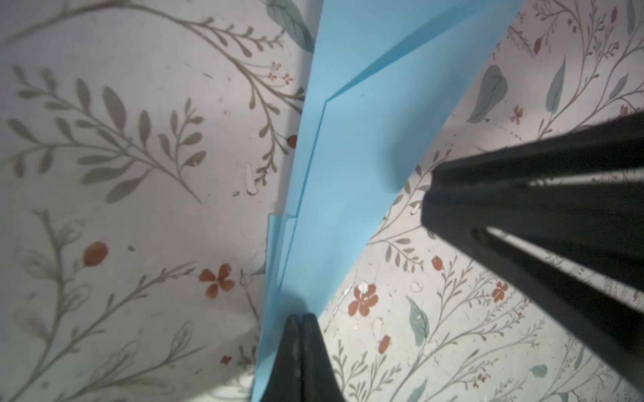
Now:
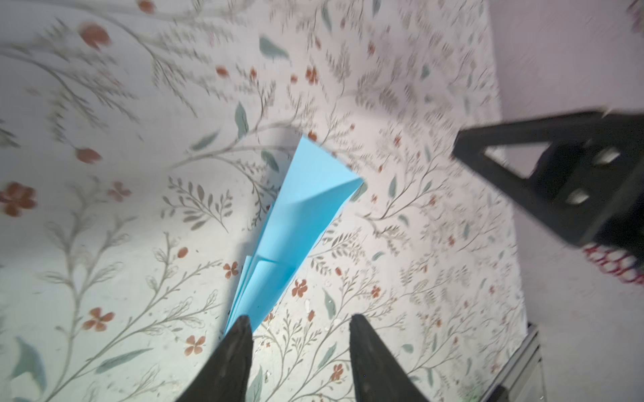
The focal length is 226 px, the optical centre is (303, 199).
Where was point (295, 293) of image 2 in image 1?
[354, 311]
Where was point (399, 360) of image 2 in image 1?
[523, 390]
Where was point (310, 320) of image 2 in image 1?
[382, 351]
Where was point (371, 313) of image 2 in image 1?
[488, 326]
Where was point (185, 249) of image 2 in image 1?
[101, 248]
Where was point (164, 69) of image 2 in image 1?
out of view
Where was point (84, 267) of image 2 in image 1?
out of view
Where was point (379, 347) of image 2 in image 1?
on the gripper
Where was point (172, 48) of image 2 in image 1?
out of view
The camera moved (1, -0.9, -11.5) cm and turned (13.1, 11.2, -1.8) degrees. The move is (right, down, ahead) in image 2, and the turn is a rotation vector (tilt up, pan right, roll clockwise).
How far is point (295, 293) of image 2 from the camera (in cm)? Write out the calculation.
Same point in image 1: (354, 311)
Lens distortion: small
With the camera's turn undone = (354, 311) rotated by (-13.1, -11.2, 1.8) degrees = (308, 382)
Shift in y = 382 − 293 = 89 px
Pixels from centre = 382 − 199 = 183 px
Depth = (focal length × move down − pixels from centre × move ahead) / shift = (226 × (-0.9) − 183 × (-11.5)) / 89 = (-203.4 − (-2104.5)) / 89 = 1901.1 / 89 = 21.4 cm
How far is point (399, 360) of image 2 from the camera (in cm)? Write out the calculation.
Same point in image 1: (523, 390)
Lens distortion: small, but non-square pixels can throw off triangulation
Estimated depth ≈ 28.0 cm
